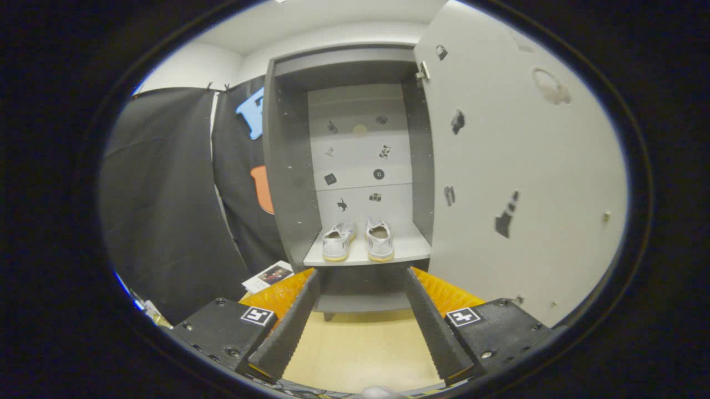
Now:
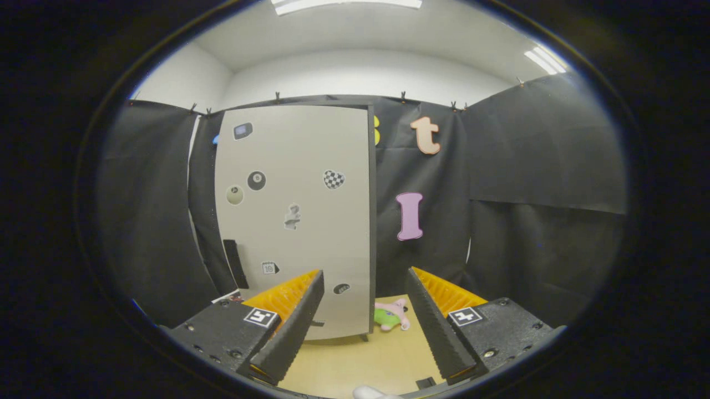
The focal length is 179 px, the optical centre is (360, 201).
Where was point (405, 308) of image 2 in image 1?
hidden
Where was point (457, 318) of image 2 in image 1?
on the gripper
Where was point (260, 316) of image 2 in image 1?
on the gripper
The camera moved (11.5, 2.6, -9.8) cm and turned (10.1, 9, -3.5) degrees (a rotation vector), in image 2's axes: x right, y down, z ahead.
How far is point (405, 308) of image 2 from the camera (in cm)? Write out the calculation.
Match in image 1: hidden, so can't triangulate
Depth by eye ≈ 63.3 cm
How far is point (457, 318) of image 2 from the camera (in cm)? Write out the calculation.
Match in image 1: it moves with the camera, so can't triangulate
Depth by eye ≈ 6.5 cm
